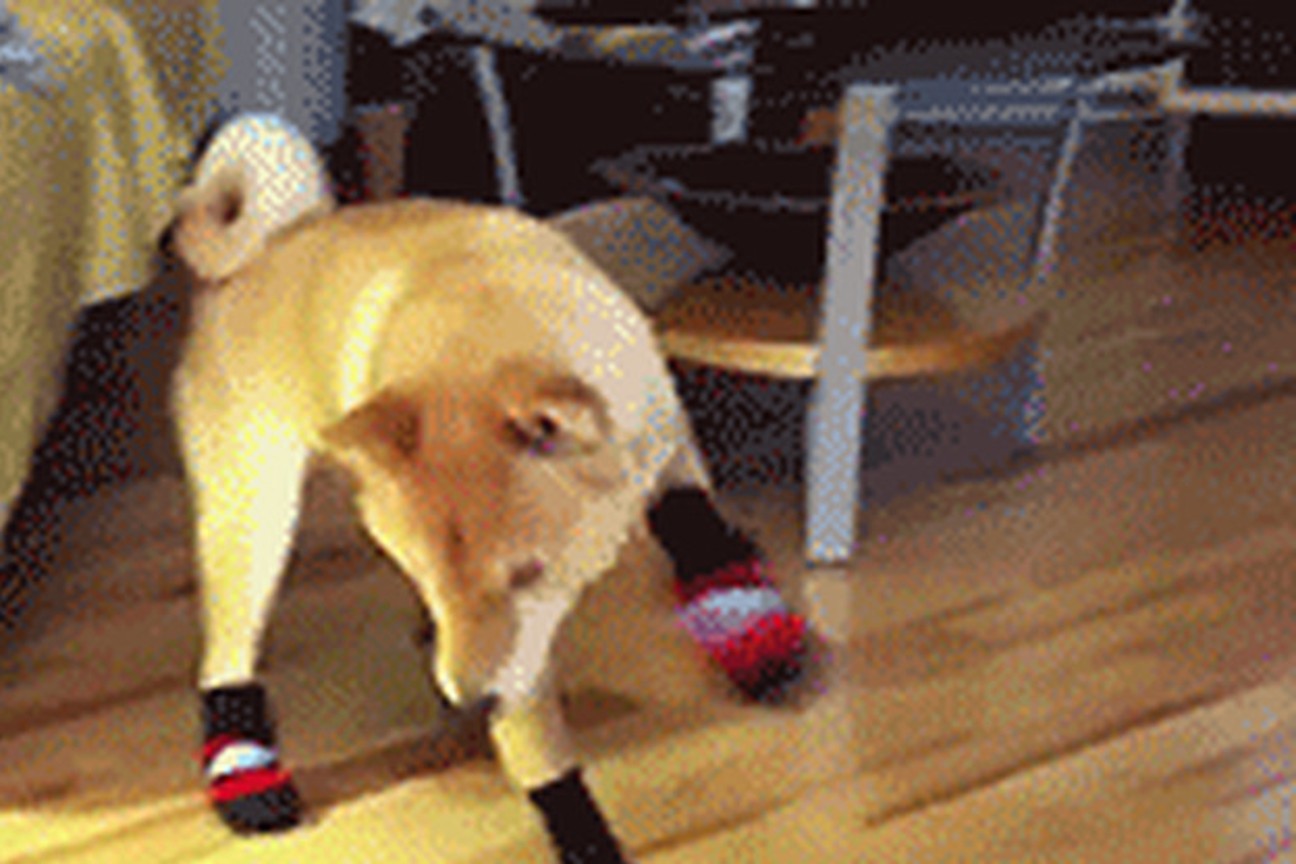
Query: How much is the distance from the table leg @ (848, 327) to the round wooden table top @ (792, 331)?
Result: 0.06 metres
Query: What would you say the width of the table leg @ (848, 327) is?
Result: 0.03 metres
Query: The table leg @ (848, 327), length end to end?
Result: 0.35 metres
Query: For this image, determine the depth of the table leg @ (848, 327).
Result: 1.97 metres
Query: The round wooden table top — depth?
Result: 2.01 metres
